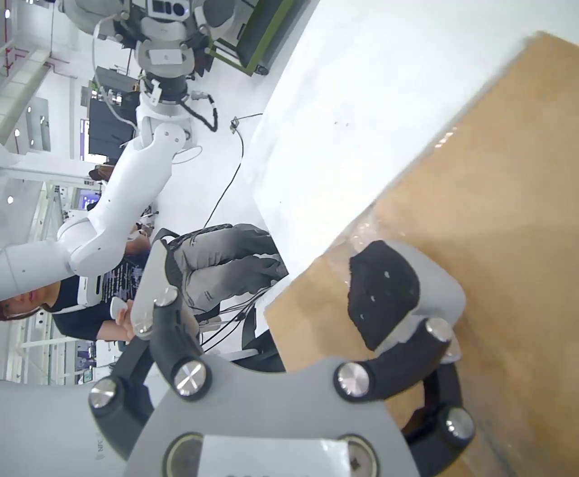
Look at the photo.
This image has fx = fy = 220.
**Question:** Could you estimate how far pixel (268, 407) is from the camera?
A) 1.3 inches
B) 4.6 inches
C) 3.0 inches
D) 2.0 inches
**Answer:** D

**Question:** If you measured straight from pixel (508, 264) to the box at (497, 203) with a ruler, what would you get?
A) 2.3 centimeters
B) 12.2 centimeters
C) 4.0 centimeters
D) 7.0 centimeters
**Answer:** A

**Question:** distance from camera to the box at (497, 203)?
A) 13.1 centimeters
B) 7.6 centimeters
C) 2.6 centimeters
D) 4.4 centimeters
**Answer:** B

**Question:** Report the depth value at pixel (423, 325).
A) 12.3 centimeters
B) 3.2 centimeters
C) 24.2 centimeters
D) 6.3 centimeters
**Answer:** D

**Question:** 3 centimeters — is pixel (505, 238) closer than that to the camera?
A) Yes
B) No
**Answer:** B

